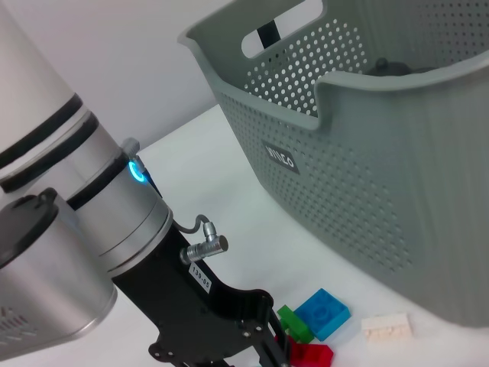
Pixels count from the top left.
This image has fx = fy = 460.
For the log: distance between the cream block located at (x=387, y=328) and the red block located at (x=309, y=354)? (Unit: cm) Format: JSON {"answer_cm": 5.7}
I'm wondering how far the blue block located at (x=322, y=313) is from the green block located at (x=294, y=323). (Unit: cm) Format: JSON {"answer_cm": 2.3}
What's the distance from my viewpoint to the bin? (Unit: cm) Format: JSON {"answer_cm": 28.2}
